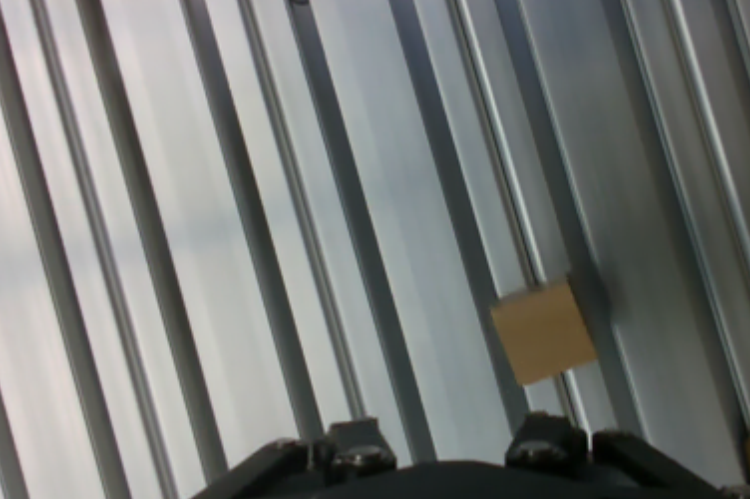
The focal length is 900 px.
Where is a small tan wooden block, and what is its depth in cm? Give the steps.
Pixel: (537, 320)
Edge pixels: (528, 294), (558, 373)
Size in the image = √((558 − 528)² + (373 − 294)²) = 85 px
Physical size ≈ 3.1 cm
Depth = focal length × physical size ÷ size in the image = 900 × 3.1 ÷ 85 = 32.8 cm
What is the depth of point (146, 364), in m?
0.354
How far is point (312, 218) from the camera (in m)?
0.353
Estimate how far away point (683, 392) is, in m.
0.345
